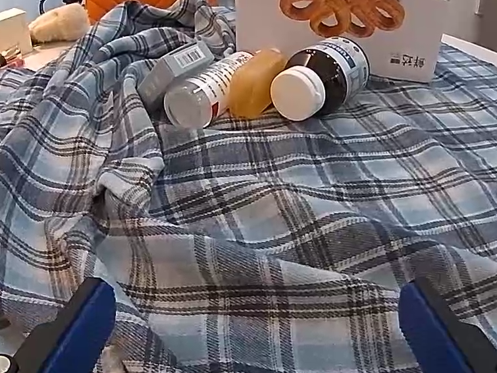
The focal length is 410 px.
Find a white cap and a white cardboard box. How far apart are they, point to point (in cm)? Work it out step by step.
White cap: pixel (299, 93), depth ≈ 28.1 cm
White cardboard box: pixel (291, 4), depth ≈ 35.1 cm
Gap in the image plane ≈ 9.9 cm
Depth gap = 35.1 − 28.1 = 7.0 cm
Straight-line distance = √(gap in the image plane² + depth gap²) = √(9.9² + 7.0²) = 12.1 cm
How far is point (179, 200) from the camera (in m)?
0.230
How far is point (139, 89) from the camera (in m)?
0.298
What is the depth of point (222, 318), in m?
0.164
